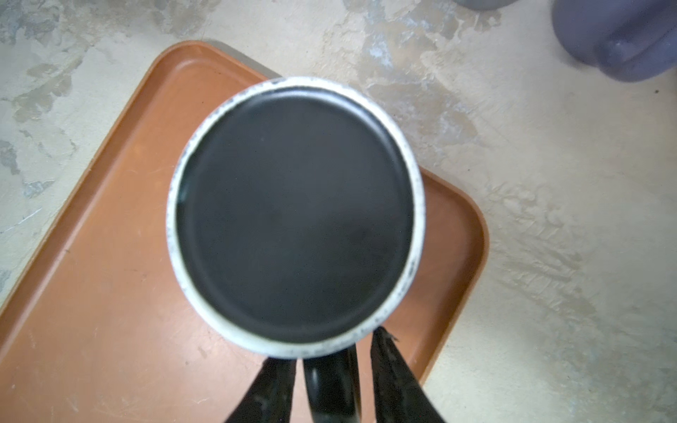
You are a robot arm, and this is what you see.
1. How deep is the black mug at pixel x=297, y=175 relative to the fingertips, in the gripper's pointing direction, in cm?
1.2 cm
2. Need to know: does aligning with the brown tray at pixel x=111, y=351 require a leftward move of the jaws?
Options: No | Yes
Yes
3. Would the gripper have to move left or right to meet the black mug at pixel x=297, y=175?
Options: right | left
left
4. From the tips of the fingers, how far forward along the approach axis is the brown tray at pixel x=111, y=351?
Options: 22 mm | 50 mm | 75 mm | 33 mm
50 mm
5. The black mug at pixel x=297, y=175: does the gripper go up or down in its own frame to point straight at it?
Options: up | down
up
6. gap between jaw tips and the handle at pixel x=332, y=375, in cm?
2.2 cm
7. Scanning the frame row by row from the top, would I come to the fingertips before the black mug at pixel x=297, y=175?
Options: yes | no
no
